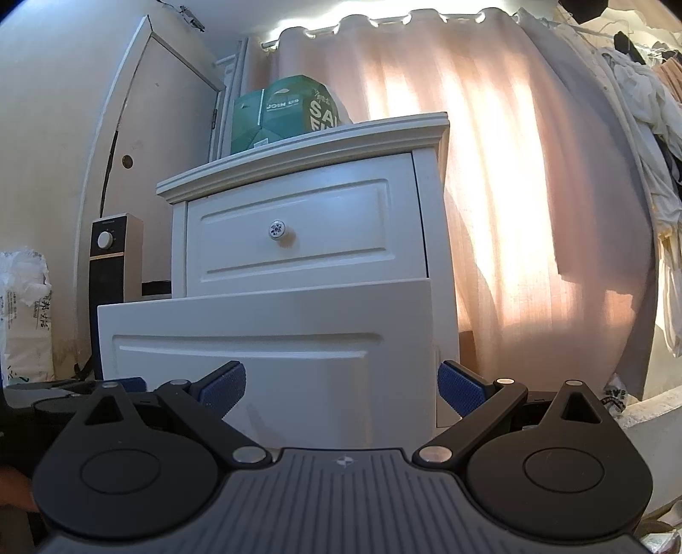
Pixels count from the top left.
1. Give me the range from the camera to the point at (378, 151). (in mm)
Approx. 419mm
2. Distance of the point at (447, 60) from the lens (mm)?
Approx. 834mm
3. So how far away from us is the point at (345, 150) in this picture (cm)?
Approx. 42.1cm
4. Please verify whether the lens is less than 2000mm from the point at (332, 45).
Yes
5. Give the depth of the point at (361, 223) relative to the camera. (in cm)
Approx. 42.7cm
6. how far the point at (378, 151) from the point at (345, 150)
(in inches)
Approx. 1.8in
